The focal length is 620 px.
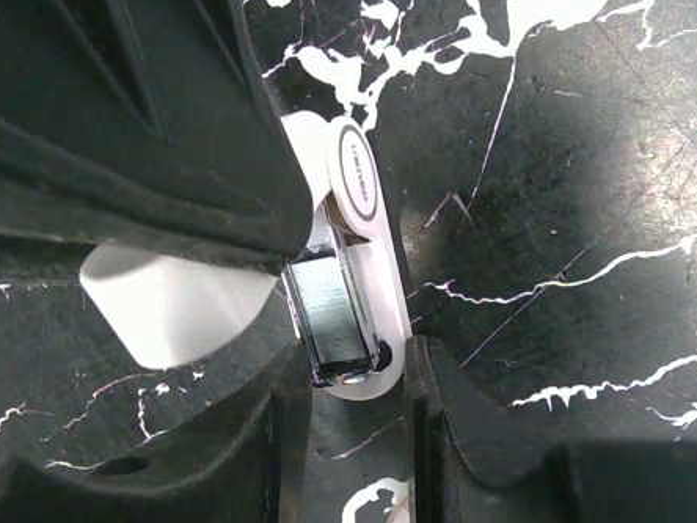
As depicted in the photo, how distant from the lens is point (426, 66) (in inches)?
5.43

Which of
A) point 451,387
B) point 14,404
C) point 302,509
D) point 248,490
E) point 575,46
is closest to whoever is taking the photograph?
point 248,490

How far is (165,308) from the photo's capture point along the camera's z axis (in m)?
0.084

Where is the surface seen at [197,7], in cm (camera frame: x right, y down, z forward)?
(-1.9, -3.1, 7.8)

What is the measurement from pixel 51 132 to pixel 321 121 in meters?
0.076

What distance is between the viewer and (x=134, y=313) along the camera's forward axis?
8.5 cm

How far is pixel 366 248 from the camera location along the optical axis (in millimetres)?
141

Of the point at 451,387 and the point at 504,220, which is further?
the point at 504,220

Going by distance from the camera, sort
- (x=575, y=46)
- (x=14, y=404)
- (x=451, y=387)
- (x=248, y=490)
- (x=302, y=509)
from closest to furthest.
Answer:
(x=248, y=490)
(x=451, y=387)
(x=575, y=46)
(x=302, y=509)
(x=14, y=404)

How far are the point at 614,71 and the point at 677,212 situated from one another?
1.28 inches

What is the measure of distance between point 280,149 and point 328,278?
0.050 meters

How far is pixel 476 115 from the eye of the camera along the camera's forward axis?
0.447 feet

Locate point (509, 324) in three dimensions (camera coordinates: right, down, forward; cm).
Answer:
(3.8, 1.5, 14.3)

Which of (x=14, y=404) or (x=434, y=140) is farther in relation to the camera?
(x=14, y=404)

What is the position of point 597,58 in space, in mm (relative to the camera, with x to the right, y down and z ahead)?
(52, -42, 126)

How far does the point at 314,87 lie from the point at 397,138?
23 millimetres

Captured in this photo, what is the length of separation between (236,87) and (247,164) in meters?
0.010

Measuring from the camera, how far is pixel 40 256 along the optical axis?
0.279 feet

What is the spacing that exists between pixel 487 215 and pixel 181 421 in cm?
10.6

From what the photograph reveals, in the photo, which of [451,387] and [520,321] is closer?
[451,387]

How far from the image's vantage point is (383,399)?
158 mm

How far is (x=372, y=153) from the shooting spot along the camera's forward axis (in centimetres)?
14.6

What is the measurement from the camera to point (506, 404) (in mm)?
147
